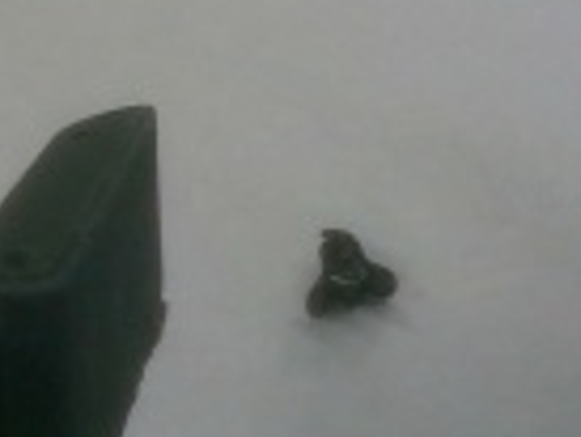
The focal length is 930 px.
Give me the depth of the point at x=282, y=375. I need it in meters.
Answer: I'd say 0.170 meters.
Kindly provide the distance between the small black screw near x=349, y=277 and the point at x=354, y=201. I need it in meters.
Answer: 0.023 meters or so.
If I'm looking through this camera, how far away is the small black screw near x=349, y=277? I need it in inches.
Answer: About 6.7 inches from the camera.
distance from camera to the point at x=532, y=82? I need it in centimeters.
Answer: 20.4 centimeters from the camera.
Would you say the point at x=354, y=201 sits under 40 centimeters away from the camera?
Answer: yep
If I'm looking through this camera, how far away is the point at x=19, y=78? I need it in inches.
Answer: Somewhere near 8.4 inches.
